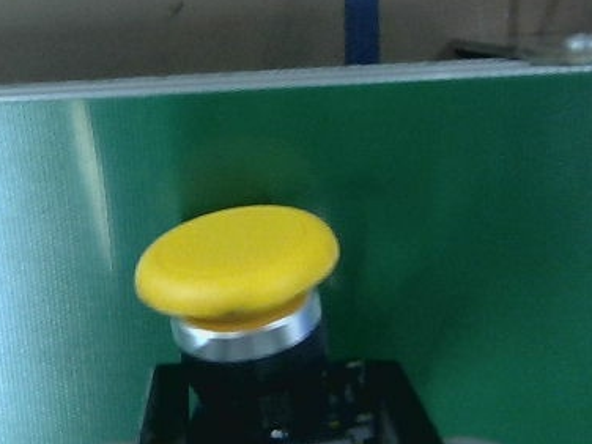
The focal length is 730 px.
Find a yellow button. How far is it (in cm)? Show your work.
Pixel: (238, 268)
Opposite edges: (137, 266), (333, 266)
Size in the image = 333 - 137 = 196 px
True size: about 3.9 cm
Depth = focal length * true size / size in the image = 730 * 3.9 / 196 = 14.5 cm
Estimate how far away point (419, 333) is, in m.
0.166
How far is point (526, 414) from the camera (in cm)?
16.9
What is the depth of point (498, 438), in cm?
17.0
